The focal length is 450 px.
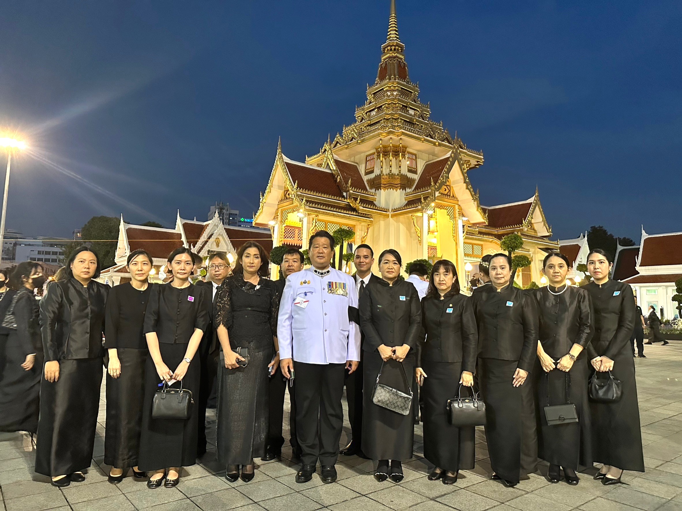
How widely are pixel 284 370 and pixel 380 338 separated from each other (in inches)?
35.8

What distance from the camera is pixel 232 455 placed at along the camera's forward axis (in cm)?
380

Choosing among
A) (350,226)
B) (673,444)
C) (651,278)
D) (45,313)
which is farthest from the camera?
(651,278)

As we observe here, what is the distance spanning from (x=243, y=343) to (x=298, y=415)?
2.68 feet

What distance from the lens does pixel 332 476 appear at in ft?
12.6

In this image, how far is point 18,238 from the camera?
1310 inches

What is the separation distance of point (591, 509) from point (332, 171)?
62.1ft

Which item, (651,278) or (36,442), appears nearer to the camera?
(36,442)

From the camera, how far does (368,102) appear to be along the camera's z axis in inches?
1001

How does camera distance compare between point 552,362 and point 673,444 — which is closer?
point 552,362

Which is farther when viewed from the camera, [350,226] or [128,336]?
[350,226]

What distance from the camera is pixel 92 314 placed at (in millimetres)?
3926

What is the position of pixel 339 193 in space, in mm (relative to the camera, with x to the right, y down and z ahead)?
(-45, -2773, 20234)

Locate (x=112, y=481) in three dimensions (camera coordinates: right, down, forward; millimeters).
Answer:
(-1889, 1871, 3732)

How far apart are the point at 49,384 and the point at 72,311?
0.61 m

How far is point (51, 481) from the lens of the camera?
12.3 feet

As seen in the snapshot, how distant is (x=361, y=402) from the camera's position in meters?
4.75

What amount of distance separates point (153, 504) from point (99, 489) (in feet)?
2.00

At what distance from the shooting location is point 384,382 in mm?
4020

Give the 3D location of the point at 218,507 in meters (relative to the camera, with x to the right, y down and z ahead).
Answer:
(-0.89, 1.83, 3.28)

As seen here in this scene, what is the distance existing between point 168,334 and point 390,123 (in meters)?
19.1

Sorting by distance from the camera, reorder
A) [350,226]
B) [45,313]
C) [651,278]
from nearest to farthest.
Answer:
[45,313] < [350,226] < [651,278]

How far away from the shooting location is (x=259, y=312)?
406cm
